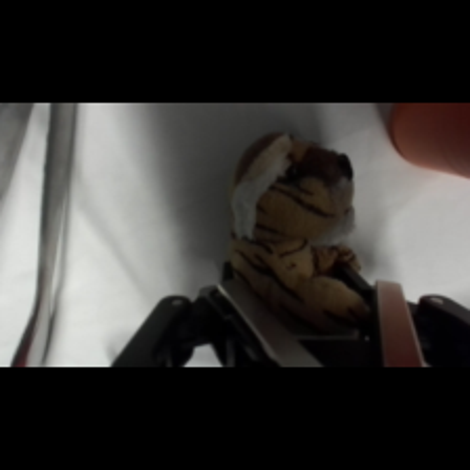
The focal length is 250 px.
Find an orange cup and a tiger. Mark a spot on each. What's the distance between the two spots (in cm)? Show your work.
Orange cup: pixel (435, 135), depth ≈ 11.4 cm
Tiger: pixel (290, 198), depth ≈ 10.4 cm
Difference across the image ≈ 7.4 cm
Depth difference = 11.4 - 10.4 = 1.0 cm
Straight-line distance = √(difference across the image² + depth difference²) = √(7.4² + 1.0²) = 7.5 cm
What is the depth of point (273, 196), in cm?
10.6
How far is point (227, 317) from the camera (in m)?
0.098
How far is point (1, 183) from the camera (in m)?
0.155
